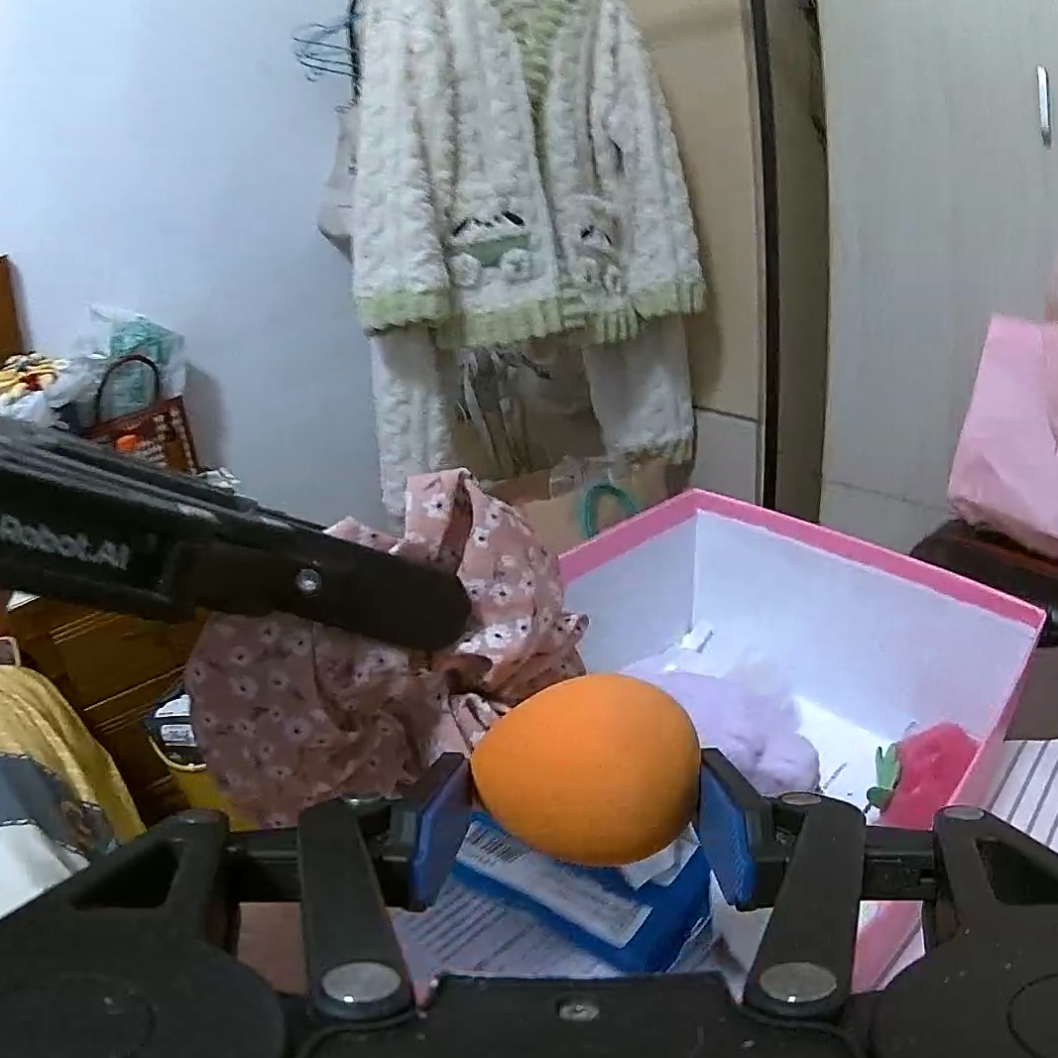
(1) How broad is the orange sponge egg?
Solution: 4.1 centimetres
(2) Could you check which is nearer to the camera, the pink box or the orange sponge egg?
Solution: the orange sponge egg
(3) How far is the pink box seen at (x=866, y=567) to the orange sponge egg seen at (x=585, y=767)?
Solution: 26.0 centimetres
